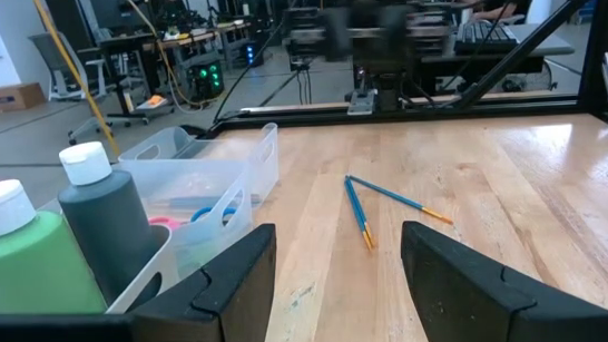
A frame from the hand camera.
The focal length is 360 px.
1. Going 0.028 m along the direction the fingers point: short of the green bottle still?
yes
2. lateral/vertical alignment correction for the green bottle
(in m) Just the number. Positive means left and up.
0.160, -0.056
